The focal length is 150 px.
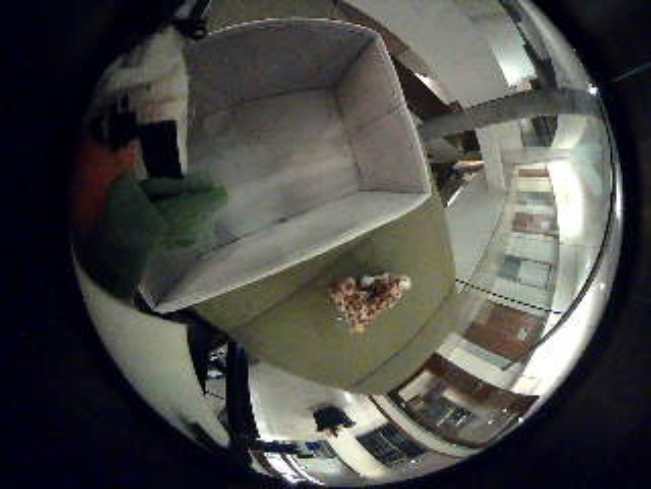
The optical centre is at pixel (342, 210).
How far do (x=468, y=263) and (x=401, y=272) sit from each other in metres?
2.61

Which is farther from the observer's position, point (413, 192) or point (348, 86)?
point (348, 86)

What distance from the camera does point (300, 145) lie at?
251mm

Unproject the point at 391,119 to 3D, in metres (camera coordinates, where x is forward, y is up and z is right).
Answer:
(0.172, 0.111, 0.063)

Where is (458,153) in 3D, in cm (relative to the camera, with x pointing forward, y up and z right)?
(507.9, 216.5, 481.9)

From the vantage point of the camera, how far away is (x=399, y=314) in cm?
42.9

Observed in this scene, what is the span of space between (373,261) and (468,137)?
7.27 m

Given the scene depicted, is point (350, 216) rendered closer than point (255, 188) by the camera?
Yes

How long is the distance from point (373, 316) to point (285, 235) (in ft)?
0.80

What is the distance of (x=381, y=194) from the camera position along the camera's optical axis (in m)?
0.23

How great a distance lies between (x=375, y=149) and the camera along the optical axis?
22.6cm

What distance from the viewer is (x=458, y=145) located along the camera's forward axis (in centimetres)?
493.5

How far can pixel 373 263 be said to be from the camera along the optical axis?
366mm

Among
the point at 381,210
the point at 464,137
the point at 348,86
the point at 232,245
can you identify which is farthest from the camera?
the point at 464,137

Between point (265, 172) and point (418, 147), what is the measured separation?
0.23 m

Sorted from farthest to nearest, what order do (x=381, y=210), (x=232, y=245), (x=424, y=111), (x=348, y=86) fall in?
(x=424, y=111) > (x=348, y=86) > (x=232, y=245) > (x=381, y=210)

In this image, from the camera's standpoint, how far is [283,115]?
23.3 centimetres

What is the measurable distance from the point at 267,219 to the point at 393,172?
0.21 metres

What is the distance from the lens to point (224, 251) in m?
0.17

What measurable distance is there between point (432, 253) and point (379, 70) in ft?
1.80

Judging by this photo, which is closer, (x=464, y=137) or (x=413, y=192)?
(x=413, y=192)

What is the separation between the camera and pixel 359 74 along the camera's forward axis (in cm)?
18.2

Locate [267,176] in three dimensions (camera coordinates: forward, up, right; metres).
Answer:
(0.234, 0.050, -0.124)
